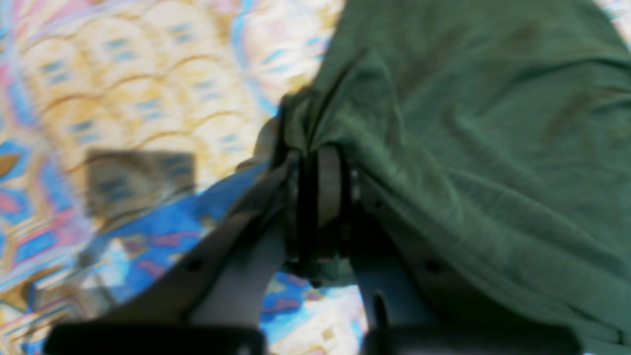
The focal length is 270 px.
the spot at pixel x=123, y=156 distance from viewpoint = 12.7 cm.
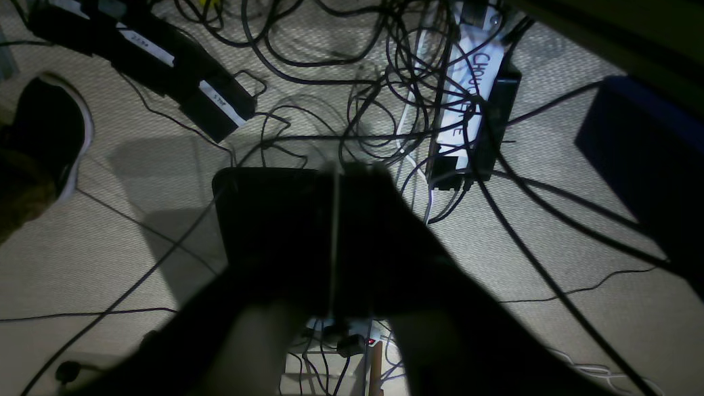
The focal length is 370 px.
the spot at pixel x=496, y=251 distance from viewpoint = 80.7 cm.
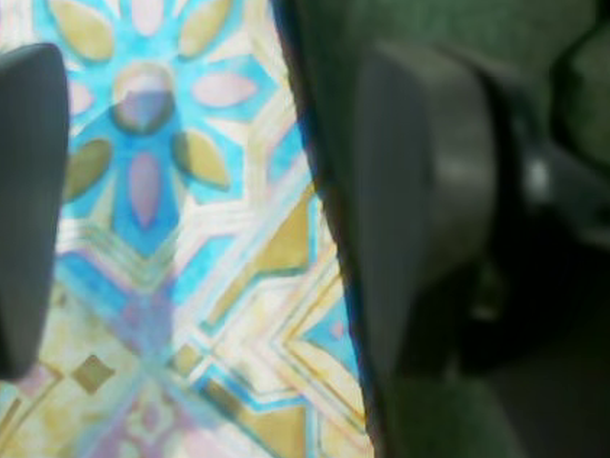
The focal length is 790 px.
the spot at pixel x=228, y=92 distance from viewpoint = 19.0 cm.
